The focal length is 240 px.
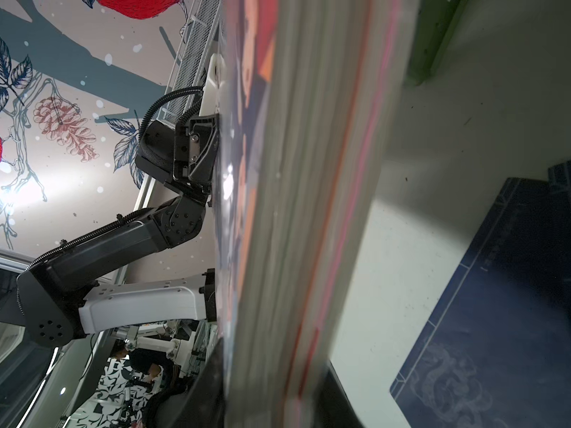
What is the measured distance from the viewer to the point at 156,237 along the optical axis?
346 millimetres

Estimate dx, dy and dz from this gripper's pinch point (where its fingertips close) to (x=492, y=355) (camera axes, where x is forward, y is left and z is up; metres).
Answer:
(0.068, -0.137, -0.033)

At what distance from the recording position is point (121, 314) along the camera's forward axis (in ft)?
1.20

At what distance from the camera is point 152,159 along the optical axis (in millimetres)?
322

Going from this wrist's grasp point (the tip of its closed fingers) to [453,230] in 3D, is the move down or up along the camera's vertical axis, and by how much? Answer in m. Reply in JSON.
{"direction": "up", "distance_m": 0.036}

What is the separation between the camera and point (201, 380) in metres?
0.07

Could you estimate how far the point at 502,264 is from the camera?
175mm

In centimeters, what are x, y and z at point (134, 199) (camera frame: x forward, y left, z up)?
(65.1, 43.2, 3.9)

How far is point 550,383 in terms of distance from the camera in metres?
0.14

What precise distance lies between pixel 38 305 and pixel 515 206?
0.55 m

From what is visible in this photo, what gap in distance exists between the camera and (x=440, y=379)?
18.5cm

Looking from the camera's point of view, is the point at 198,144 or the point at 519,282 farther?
the point at 198,144

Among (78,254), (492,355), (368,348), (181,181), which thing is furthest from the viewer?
(78,254)

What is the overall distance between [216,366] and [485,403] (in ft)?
0.58

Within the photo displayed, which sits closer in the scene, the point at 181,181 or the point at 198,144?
the point at 198,144

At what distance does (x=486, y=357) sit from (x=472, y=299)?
0.03 meters

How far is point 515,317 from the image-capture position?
159 mm

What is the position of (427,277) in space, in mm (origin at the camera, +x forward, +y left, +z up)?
(229, -126, -53)

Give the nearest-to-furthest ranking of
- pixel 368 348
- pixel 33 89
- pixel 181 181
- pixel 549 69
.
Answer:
pixel 549 69, pixel 368 348, pixel 181 181, pixel 33 89

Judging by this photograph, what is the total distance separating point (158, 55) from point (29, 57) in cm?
30.0

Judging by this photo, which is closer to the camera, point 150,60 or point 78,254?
point 78,254

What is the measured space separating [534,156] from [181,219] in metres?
0.37

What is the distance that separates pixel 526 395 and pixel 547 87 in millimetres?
197

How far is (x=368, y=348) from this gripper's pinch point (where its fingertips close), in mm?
207

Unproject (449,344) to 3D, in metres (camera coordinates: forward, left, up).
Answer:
(0.187, -0.118, -0.088)

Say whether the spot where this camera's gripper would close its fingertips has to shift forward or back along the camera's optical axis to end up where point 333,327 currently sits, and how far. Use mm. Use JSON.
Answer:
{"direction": "back", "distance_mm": 29}

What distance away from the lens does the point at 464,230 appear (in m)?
0.21
